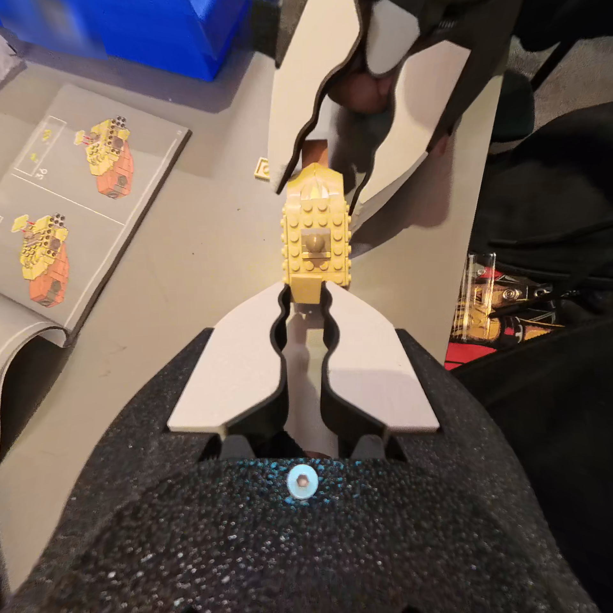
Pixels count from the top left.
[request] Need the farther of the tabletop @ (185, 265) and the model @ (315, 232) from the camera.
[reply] tabletop
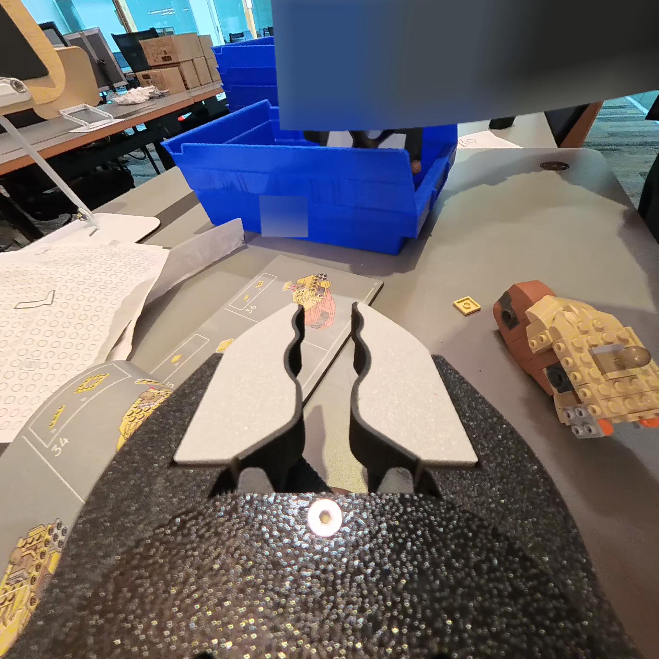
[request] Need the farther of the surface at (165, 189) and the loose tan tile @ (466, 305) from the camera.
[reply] surface at (165, 189)
